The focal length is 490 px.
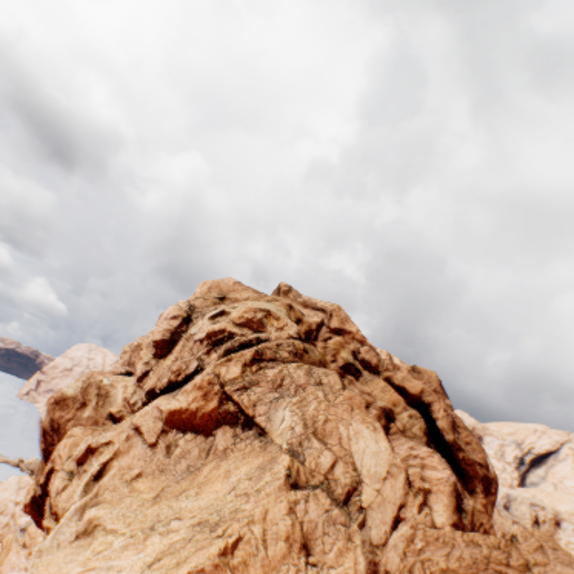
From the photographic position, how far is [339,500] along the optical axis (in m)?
27.9

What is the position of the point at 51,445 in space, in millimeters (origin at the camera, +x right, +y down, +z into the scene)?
(-22830, 15713, 45482)

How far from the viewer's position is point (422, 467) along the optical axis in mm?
33651

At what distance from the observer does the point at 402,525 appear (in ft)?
96.0

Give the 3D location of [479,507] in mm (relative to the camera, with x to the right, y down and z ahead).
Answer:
(14945, 17566, 38370)

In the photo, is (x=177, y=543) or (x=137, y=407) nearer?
(x=177, y=543)

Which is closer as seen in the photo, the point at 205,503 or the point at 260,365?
the point at 205,503

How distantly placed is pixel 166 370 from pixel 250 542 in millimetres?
13042

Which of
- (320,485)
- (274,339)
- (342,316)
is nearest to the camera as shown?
(320,485)

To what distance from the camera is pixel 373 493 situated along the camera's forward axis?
29.3 metres

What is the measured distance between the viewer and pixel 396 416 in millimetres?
37267

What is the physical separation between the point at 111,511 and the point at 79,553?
8.08 ft

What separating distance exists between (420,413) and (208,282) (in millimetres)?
20147

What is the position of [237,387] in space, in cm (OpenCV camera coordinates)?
(-321, 666, 3093)

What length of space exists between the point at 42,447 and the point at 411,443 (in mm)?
35239

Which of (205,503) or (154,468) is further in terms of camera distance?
(154,468)

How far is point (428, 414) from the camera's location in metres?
39.9

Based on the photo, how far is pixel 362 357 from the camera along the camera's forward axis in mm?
39441

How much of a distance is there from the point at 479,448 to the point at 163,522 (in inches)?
1222

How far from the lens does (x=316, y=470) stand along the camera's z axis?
28.4 meters

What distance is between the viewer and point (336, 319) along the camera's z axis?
39.7m

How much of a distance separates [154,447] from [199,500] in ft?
15.9

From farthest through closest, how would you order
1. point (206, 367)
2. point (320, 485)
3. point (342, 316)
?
1. point (342, 316)
2. point (206, 367)
3. point (320, 485)
